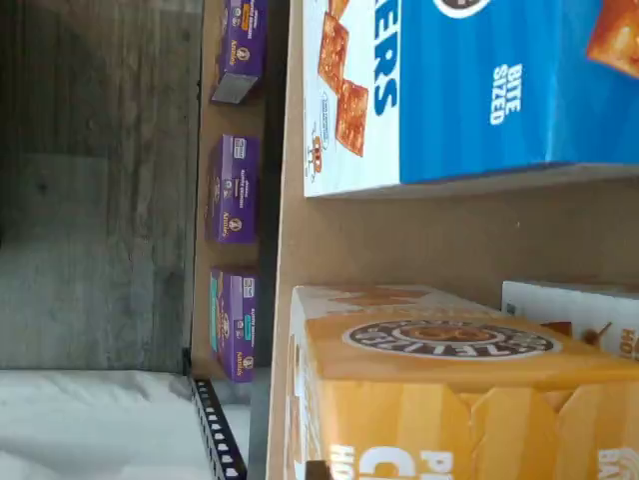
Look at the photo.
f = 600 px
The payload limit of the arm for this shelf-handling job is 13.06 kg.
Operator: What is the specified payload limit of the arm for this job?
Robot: The specified payload limit of the arm is 13.06 kg.
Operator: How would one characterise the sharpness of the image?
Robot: The image is somewhat soft, although the larger printed lettering remains legible.
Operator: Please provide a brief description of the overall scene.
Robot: The photo shows packaged food boxes arranged on brown shelving, viewed sideways so that the printed text appears rotated. Larger boxes stand on the nearer shelf, while smaller ones sit on a shelf farther away. A grey wood-patterned floor and a white covering are visible on the left.
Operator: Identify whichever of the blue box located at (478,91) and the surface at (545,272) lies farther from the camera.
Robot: Probably the surface at (545,272).
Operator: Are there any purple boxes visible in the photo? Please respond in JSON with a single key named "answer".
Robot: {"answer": "yes"}
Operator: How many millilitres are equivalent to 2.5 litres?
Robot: 2,500 millilitres
